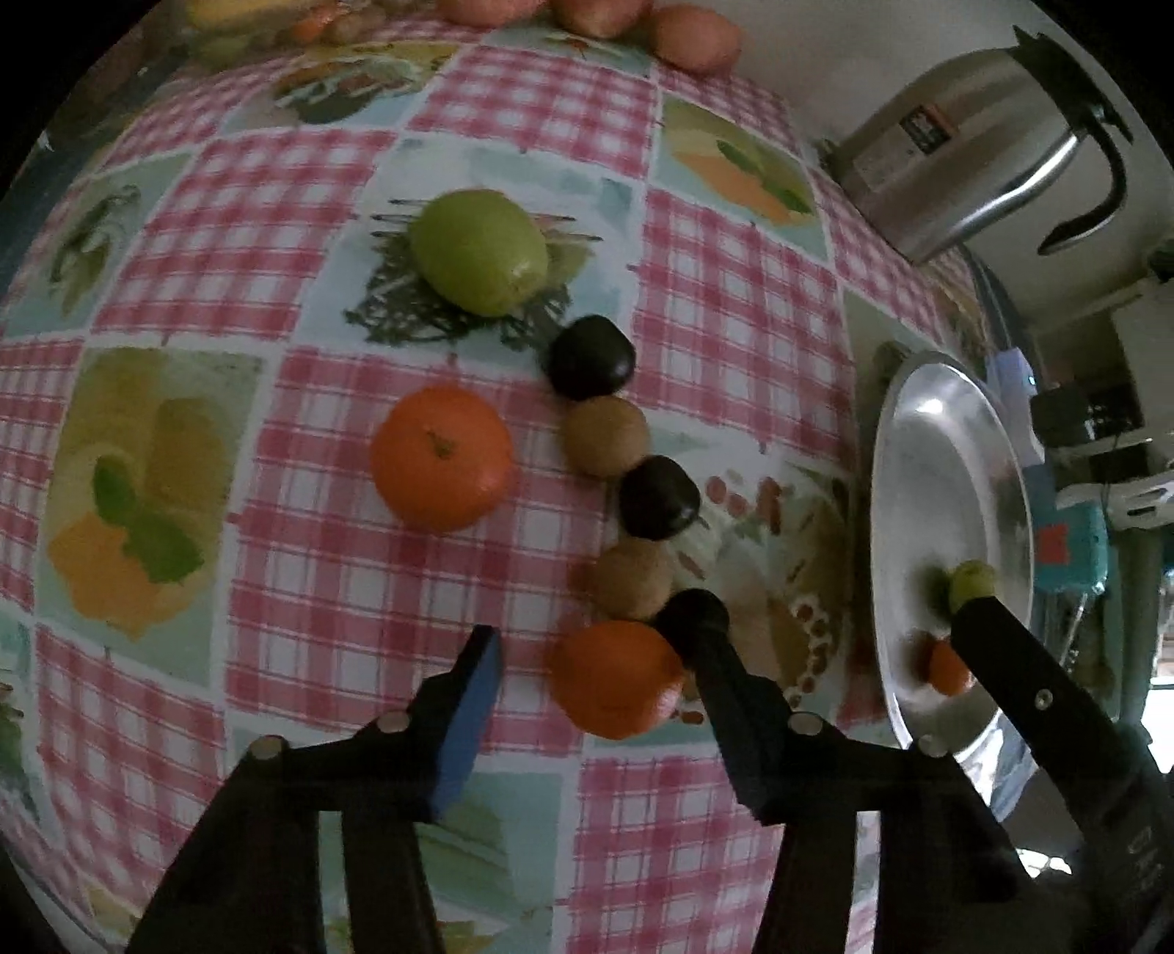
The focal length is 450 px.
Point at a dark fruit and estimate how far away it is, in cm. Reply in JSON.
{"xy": [658, 494], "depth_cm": 13.6}
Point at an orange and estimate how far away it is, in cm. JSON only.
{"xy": [442, 452], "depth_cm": 10.4}
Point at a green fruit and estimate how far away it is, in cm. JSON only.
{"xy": [478, 249], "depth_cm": 11.3}
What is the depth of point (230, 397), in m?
0.11
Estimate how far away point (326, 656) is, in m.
0.12
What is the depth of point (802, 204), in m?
0.21
